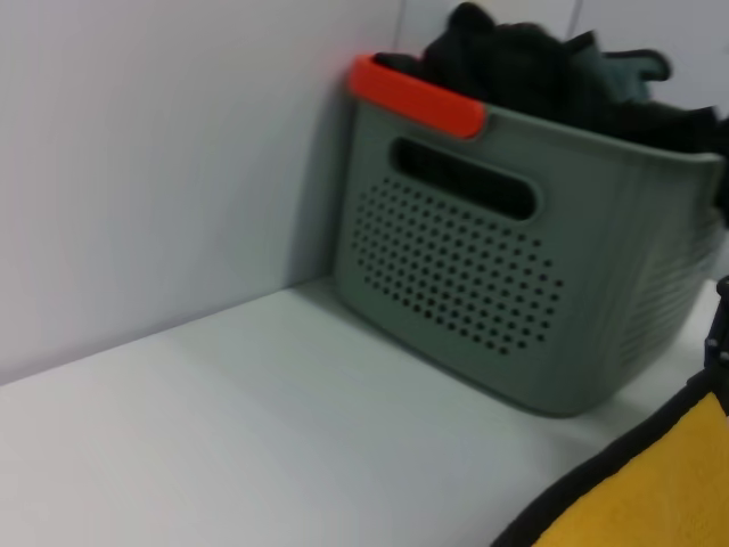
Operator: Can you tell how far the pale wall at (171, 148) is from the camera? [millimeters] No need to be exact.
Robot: Around 438 mm
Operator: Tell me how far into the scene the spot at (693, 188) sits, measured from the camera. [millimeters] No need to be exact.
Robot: Around 418 mm
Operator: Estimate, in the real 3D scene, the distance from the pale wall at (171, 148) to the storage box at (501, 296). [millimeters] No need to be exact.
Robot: Around 238 mm
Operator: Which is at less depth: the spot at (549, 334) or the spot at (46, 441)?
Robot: The spot at (46, 441)
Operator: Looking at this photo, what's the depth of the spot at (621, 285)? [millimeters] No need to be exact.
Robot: Around 434 mm
